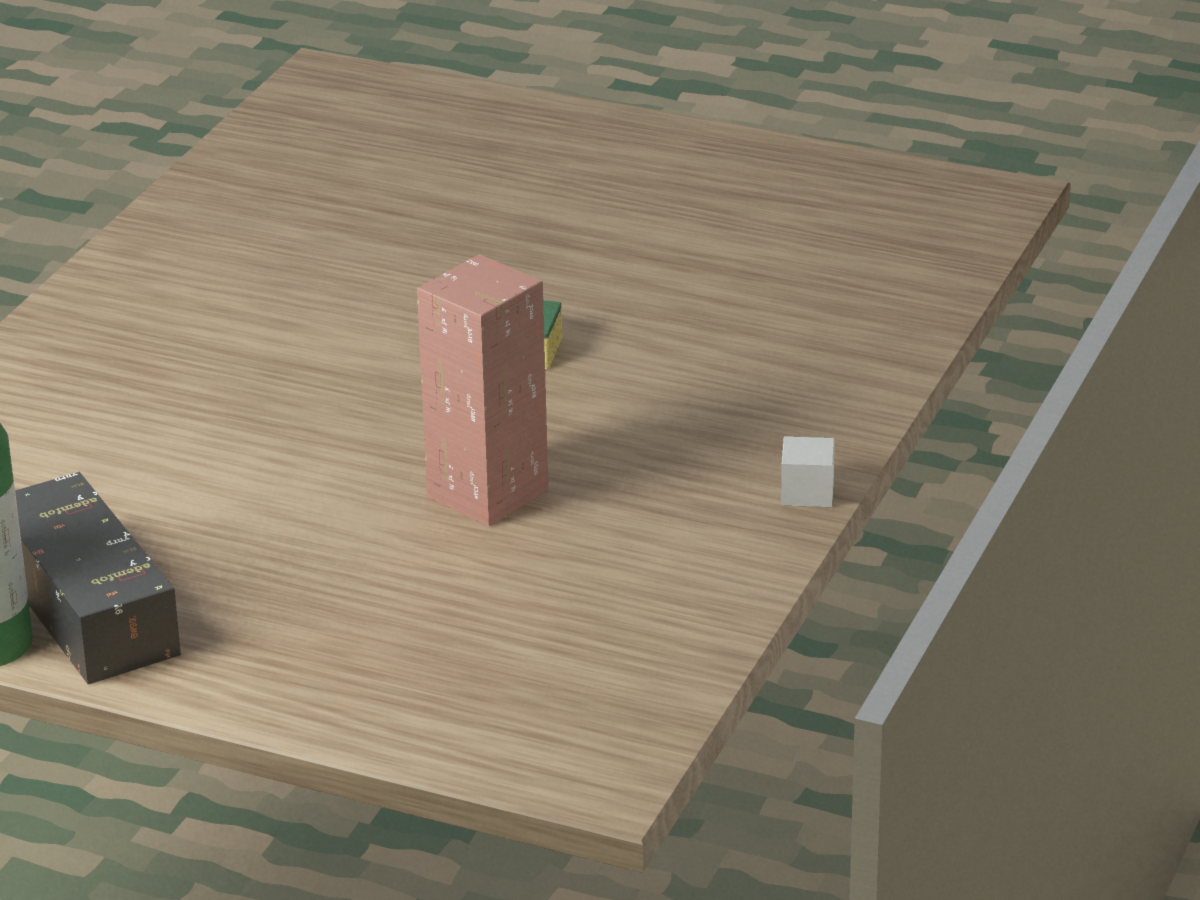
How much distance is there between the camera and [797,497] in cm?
299.8

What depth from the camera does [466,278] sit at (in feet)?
9.601

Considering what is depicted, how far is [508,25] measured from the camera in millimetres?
5458

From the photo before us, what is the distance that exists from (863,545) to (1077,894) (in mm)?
1046

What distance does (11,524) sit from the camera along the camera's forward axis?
9.121 ft

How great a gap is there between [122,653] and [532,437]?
40.1 cm

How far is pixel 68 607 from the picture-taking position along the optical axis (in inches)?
109.89

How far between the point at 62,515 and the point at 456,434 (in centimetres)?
32.8

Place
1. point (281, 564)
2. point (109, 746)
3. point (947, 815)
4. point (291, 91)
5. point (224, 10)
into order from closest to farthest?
point (947, 815) < point (281, 564) < point (291, 91) < point (109, 746) < point (224, 10)

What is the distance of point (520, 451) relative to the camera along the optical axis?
2.980 m

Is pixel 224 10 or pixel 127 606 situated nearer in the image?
pixel 127 606

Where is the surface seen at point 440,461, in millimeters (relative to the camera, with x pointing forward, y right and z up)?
(2990, -132, -10)

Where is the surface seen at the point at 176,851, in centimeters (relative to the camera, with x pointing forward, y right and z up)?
(378.1, -44.4, -42.1)

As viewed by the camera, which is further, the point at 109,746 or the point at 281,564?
the point at 109,746

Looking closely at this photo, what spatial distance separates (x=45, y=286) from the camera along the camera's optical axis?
10.948ft

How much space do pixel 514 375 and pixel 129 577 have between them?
0.360 m

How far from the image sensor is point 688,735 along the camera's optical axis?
8.980 ft

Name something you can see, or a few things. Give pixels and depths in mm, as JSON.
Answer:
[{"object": "block", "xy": [807, 471], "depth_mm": 2984}]
